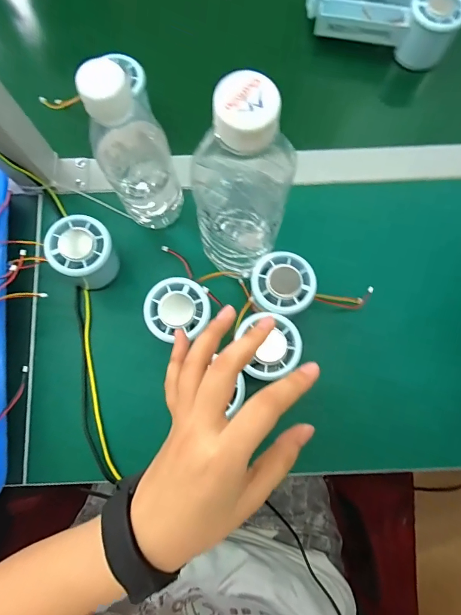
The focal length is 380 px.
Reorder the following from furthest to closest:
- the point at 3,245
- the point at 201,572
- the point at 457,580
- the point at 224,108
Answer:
the point at 457,580 → the point at 201,572 → the point at 3,245 → the point at 224,108

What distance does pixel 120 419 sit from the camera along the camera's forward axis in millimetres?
378

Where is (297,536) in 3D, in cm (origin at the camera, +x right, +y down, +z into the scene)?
(8.9, 30.1, 49.6)

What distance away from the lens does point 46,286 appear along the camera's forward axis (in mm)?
398

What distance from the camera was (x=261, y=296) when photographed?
33.2 cm

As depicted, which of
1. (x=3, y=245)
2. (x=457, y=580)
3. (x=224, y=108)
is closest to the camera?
(x=224, y=108)

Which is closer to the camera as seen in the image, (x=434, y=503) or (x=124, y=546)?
(x=124, y=546)

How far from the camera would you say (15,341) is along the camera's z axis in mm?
365

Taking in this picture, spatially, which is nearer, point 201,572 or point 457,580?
point 201,572

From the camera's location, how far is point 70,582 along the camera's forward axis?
0.283m

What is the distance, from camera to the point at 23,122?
0.341 metres

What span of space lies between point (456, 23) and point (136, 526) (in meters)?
0.542

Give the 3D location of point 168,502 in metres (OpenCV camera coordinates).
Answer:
(-0.036, 0.113, 0.218)

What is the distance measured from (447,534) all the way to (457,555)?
0.022 meters

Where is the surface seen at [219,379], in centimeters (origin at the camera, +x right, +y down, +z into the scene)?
(-0.7, 4.4, 22.9)

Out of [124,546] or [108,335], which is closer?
[124,546]

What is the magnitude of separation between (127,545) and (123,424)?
161mm

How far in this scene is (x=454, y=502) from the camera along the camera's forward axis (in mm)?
467

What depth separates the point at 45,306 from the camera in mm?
396

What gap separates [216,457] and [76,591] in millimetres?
183

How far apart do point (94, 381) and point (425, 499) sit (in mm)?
439

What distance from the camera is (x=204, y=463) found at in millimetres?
211

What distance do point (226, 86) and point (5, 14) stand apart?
2.960 feet
